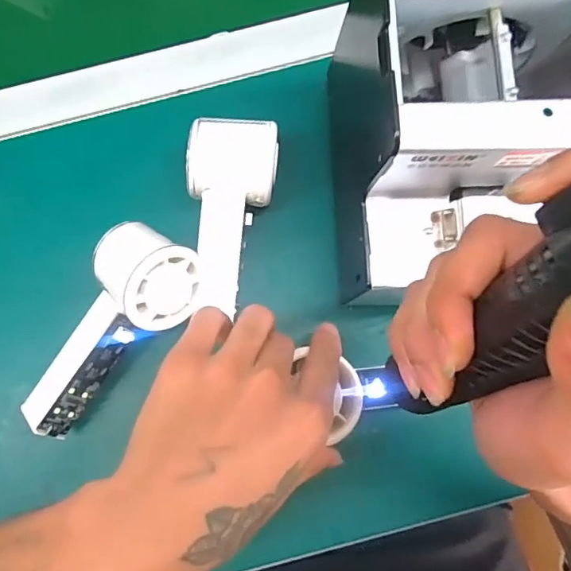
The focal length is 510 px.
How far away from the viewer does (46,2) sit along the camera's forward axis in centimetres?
42.6

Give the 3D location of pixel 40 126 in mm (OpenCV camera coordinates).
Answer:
(-188, -122, 366)

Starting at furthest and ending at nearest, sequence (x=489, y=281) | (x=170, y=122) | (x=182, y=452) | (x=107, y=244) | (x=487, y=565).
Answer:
(x=487, y=565), (x=170, y=122), (x=107, y=244), (x=182, y=452), (x=489, y=281)

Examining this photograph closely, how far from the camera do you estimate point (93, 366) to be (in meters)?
0.32

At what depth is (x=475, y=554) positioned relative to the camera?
48.1 centimetres

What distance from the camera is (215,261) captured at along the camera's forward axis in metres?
0.34

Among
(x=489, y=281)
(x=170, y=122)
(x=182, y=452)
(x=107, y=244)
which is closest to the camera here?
(x=489, y=281)

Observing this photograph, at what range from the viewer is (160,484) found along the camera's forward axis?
0.21 m

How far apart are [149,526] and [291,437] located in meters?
0.07

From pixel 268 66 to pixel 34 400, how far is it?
29.5 cm

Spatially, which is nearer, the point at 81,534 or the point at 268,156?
the point at 81,534

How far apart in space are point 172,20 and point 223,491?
1.657ft

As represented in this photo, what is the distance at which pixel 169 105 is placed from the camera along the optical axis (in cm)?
39.5

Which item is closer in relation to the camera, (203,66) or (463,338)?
(463,338)

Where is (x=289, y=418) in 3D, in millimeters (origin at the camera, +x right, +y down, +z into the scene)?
(0, 58, 227)

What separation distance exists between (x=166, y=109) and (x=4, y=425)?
0.27 m

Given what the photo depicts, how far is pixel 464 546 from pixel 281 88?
0.42 m

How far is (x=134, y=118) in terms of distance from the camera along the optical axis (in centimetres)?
39.3

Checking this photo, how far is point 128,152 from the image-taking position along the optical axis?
1.316 ft

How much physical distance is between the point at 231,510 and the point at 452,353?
0.358 ft

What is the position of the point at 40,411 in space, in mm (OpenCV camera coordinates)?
(-159, 81, 311)

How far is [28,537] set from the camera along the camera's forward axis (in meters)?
0.21

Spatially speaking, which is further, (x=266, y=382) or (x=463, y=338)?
(x=266, y=382)
